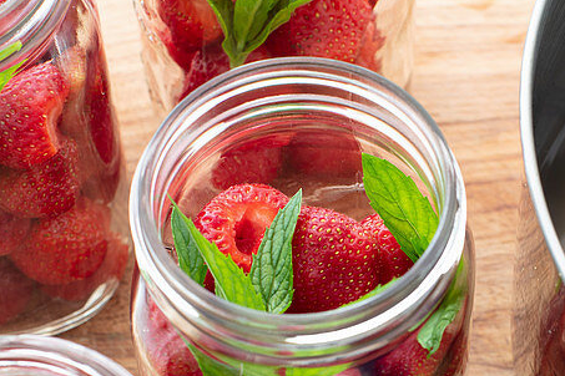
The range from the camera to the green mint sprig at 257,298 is 480 millimetres.
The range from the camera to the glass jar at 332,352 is 469 millimetres.
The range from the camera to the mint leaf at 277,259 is 486 millimetres.
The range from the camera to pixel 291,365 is 472 millimetres.
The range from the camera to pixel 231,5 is 552 millimetres.
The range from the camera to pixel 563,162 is 622 millimetres.
